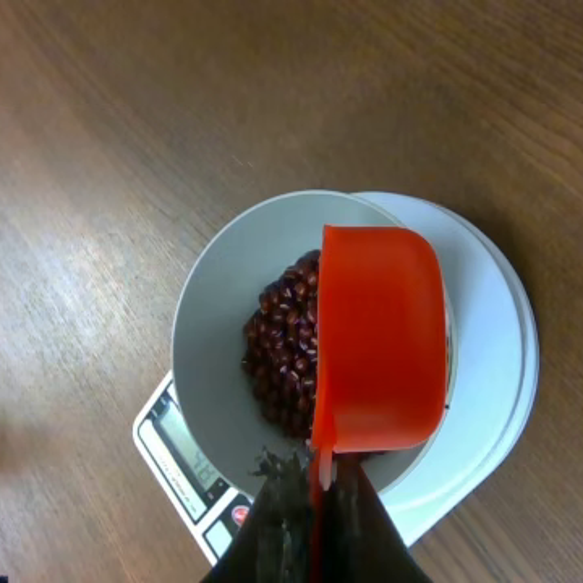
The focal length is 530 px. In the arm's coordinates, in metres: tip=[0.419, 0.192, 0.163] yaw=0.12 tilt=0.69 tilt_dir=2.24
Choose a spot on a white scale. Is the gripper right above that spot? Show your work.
White scale: at (496, 373)
Spot straight below the gripper: (456, 420)
Gap right in the image ~ 0.016 m
Gap up in the image ~ 0.019 m
Image right, in the arm's axes = (cos(yaw), sin(yaw)) = (cos(0.12), sin(0.12)) = (0.993, 0.120)
Image up, in the arm's axes = (-sin(yaw), cos(yaw)) = (-0.120, 0.993)
Move = gap right * image right + gap up * image up = 0.016 * (0.993, 0.120) + 0.019 * (-0.120, 0.993) = (0.014, 0.021) m
New position = tip + move = (0.419, 0.192) + (0.014, 0.021) = (0.433, 0.213) m
Distance to move = sqrt(0.014**2 + 0.021**2) = 0.025 m
Lined up (within 0.02 m)? 0.025 >= 0.02, so no
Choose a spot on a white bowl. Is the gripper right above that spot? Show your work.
White bowl: at (272, 234)
Spot straight below the gripper: (456, 420)
Gap right in the image ~ -0.072 m
Gap up in the image ~ 0.078 m
Image right, in the arm's axes = (cos(yaw), sin(yaw)) = (cos(0.12), sin(0.12)) = (0.993, 0.120)
Image up, in the arm's axes = (-sin(yaw), cos(yaw)) = (-0.120, 0.993)
Move = gap right * image right + gap up * image up = -0.072 * (0.993, 0.120) + 0.078 * (-0.120, 0.993) = (-0.081, 0.069) m
New position = tip + move = (0.419, 0.192) + (-0.081, 0.069) = (0.338, 0.261) m
Distance to move = sqrt((-0.081)**2 + 0.069**2) = 0.106 m
Lined up (within 0.02 m)? 0.106 >= 0.02, so no
